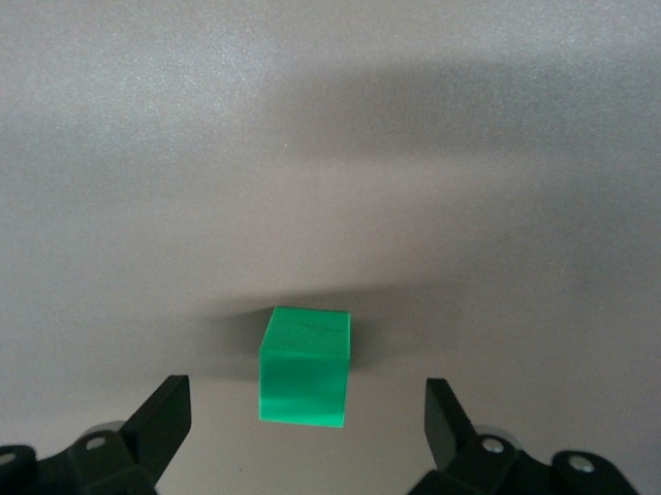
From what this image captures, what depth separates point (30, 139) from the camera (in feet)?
0.488

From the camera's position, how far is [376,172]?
0.152 metres

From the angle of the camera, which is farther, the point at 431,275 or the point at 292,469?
the point at 292,469

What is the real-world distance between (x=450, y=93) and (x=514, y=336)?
0.106 metres

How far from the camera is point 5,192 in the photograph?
0.155 meters

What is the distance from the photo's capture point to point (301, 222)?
0.159m

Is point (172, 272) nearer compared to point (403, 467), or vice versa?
point (172, 272)

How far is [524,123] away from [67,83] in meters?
0.165

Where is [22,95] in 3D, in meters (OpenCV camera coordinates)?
(-0.112, -0.057, 0.143)

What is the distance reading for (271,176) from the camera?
153mm

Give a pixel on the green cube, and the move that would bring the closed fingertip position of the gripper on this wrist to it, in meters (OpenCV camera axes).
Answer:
(305,365), offset (0.000, -0.021, -0.019)

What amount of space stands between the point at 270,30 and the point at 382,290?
0.348 ft

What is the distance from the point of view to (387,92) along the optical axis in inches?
5.58

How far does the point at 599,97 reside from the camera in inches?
5.53

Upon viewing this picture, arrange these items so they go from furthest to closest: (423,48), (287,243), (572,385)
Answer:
1. (572,385)
2. (287,243)
3. (423,48)

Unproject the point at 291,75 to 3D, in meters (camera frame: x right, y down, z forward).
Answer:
(-0.015, -0.062, 0.140)

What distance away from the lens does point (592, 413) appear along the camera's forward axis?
0.616ft

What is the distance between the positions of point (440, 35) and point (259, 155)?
76 millimetres
